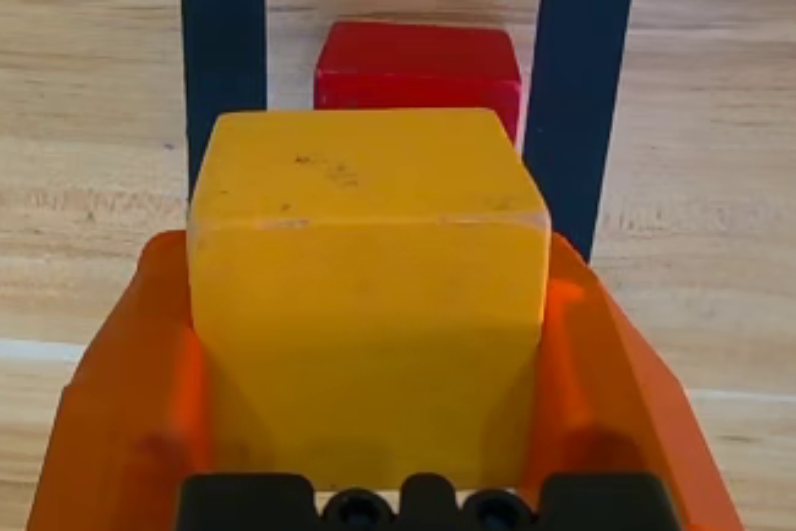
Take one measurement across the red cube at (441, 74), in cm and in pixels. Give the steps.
Physical span ≈ 4.0 cm
Opposite edges: (320, 54), (523, 89)
Span in the image = √((523 - 320)² + (89 - 54)²) = 206 px
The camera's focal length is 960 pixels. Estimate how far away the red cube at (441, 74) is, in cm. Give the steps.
Depth = focal length × physical span / span in the image = 960 × 4.0 / 206 = 18.6 cm
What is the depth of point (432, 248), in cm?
11.4
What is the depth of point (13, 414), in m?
0.279
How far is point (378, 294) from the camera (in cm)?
11.6
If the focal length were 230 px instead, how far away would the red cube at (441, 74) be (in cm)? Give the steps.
Depth = focal length × physical span / span in the image = 230 × 4.0 / 206 = 4.5 cm
